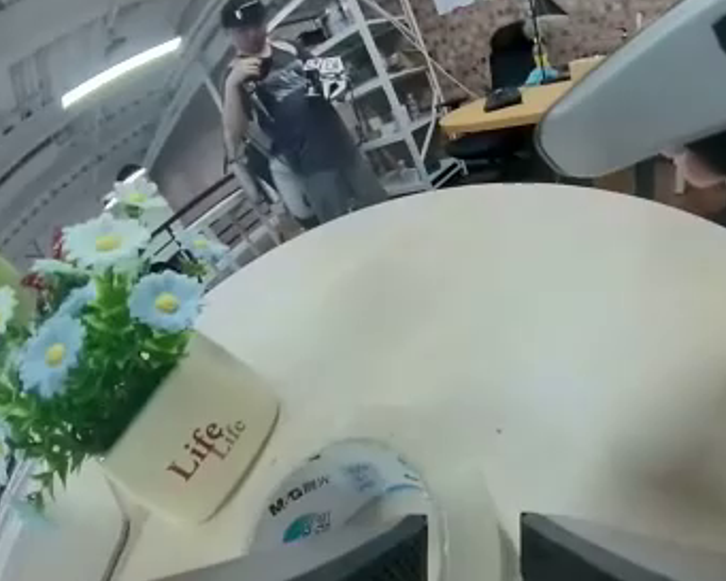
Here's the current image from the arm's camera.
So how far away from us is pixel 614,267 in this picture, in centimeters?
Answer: 17.2 centimeters
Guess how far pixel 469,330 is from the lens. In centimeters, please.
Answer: 19.6 centimeters
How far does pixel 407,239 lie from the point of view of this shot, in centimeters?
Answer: 35.2 centimeters
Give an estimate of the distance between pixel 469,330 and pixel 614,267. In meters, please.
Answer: 0.111 meters
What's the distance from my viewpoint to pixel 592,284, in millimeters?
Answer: 171 millimeters
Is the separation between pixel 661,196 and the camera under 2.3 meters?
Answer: yep
